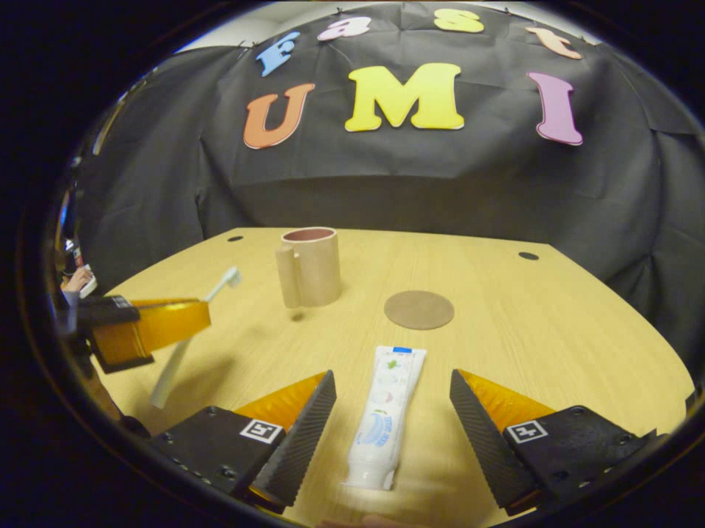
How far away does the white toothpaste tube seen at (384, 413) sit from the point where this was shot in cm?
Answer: 13.4 centimeters
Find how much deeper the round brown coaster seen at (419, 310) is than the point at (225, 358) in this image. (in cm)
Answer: 6.9 centimeters
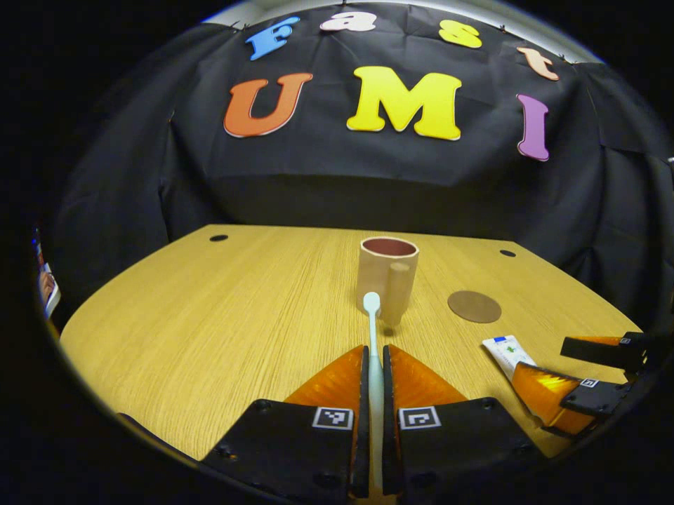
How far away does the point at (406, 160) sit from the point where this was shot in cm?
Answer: 57.1 centimeters
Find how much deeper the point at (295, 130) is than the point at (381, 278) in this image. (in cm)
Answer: 33.3 centimeters
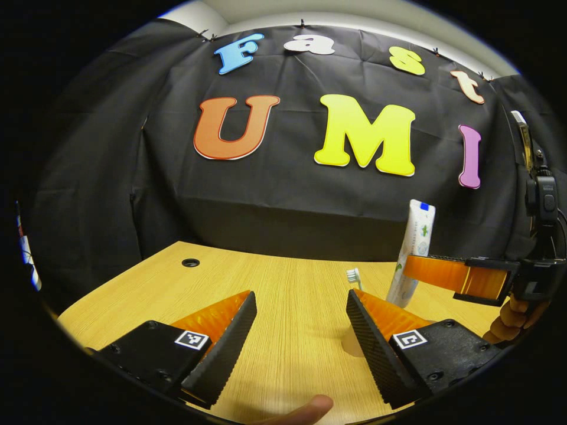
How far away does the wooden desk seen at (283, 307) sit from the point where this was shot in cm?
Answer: 33.9 centimeters
